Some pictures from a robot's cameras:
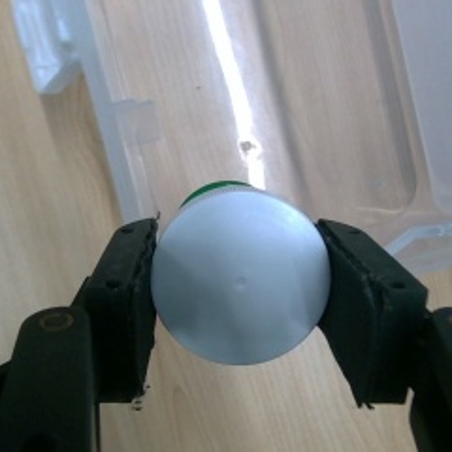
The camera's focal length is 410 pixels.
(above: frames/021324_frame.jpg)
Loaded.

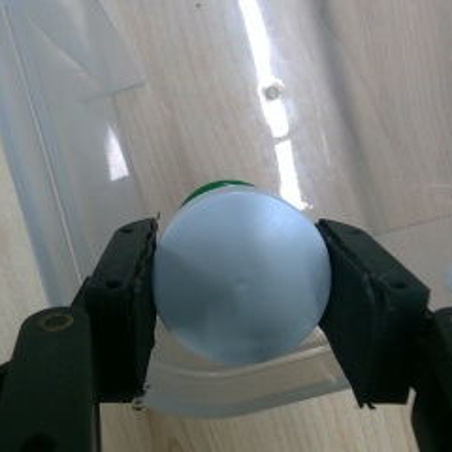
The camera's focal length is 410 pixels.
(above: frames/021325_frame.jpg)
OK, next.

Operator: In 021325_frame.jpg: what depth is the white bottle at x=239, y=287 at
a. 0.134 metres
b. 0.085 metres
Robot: b
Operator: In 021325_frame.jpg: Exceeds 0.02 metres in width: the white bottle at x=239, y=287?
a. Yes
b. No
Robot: a
